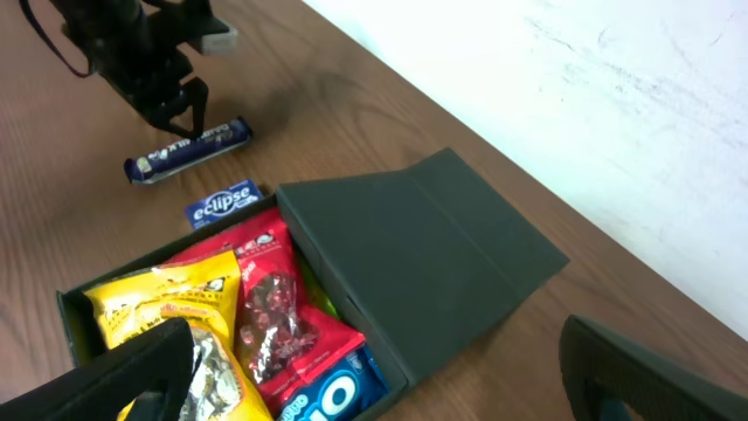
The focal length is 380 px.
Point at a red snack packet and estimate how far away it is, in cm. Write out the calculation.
Location: (292, 343)
Endpoints: (221, 233), (319, 376)
Apparent span = sqrt((319 - 221)^2 + (376 - 233)^2) = 173 px
Real span ≈ 14.6 cm
Depth = focal length * real span / apparent span = 380 * 14.6 / 173 = 32.1 cm
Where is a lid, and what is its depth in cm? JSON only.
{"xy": [437, 256], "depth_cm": 38.0}
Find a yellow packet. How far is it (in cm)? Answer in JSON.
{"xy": [191, 291], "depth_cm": 29.3}
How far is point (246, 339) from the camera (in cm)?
29.4
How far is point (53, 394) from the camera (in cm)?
6.2
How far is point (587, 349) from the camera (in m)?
0.082
